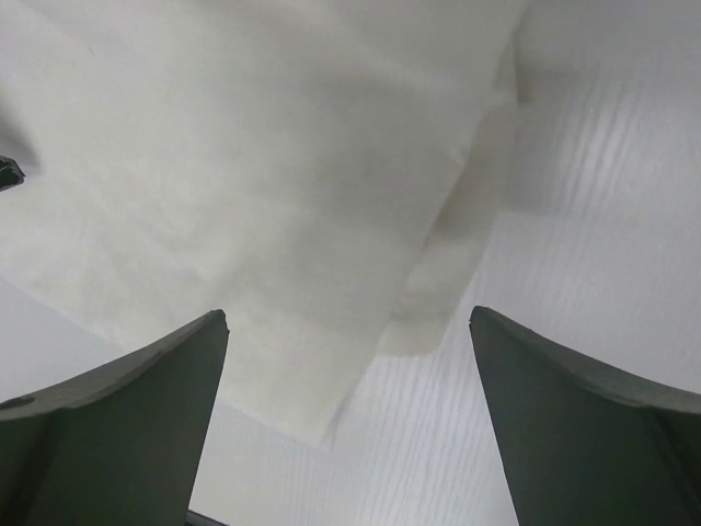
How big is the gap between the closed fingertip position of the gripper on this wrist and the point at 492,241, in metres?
0.093

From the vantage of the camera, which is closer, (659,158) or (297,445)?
(659,158)

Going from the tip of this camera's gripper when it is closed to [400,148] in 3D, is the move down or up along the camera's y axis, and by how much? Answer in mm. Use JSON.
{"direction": "up", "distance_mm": 73}

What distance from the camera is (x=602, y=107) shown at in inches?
6.92

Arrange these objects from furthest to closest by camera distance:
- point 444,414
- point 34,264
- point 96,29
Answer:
point 34,264, point 444,414, point 96,29

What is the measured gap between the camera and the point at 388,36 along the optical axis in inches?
7.26

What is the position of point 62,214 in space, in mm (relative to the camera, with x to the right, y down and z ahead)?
(-173, -31, 255)

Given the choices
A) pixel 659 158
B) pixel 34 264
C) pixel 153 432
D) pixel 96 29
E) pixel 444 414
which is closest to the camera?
pixel 153 432

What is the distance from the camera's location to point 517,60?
17.8 centimetres

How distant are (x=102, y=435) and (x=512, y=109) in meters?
0.186

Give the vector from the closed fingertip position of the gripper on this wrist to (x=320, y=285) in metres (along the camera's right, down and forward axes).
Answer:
(-0.016, -0.006, 0.091)

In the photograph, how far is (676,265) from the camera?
185 millimetres

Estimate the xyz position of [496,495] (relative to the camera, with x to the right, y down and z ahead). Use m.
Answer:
(0.090, 0.142, 0.261)

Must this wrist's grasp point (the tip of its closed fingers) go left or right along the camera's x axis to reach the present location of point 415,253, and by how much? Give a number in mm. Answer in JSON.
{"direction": "right", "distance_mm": 34}

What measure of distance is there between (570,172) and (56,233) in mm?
290

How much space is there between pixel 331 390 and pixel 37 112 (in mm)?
227

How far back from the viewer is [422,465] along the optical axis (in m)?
0.271

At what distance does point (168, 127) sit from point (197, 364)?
151 mm

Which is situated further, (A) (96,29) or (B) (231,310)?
(B) (231,310)

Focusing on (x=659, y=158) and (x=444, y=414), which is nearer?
(x=659, y=158)

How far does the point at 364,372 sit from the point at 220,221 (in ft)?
0.396

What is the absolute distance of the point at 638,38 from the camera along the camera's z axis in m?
0.164

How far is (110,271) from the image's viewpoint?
27.3 centimetres

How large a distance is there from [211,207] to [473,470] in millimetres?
221

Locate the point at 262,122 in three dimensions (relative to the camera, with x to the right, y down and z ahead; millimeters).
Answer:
(-44, -71, 213)

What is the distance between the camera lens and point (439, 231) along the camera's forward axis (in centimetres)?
21.1

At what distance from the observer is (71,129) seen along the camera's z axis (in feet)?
0.750
